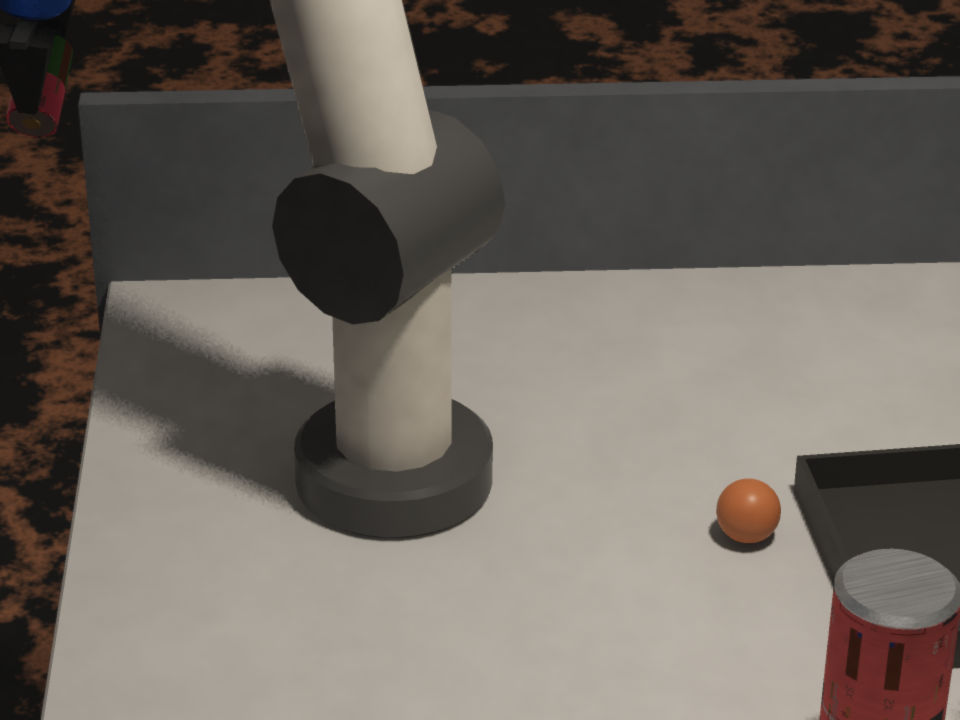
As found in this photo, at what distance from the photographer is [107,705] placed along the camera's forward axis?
1322 millimetres

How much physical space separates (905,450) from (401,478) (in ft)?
1.055

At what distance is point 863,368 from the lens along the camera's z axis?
5.340 feet

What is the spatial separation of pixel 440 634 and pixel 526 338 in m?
0.337

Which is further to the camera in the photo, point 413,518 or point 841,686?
point 413,518

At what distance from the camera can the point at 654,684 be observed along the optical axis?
1.340 metres

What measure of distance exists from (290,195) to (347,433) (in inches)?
6.63

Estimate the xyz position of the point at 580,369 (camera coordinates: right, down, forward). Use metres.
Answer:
(0.069, 0.007, 1.625)

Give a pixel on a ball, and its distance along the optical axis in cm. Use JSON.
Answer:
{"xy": [748, 510], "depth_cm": 143.0}

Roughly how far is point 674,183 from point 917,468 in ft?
1.038

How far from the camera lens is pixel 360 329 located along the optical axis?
4.622 feet

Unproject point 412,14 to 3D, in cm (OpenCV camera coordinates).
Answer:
(-11.4, -58.5, 398.8)

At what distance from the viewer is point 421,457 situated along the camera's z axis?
4.782 ft

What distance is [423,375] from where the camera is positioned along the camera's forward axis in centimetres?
142.7

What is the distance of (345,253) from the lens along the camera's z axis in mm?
1365

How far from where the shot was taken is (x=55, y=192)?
343.7cm

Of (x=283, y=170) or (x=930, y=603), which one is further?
(x=283, y=170)
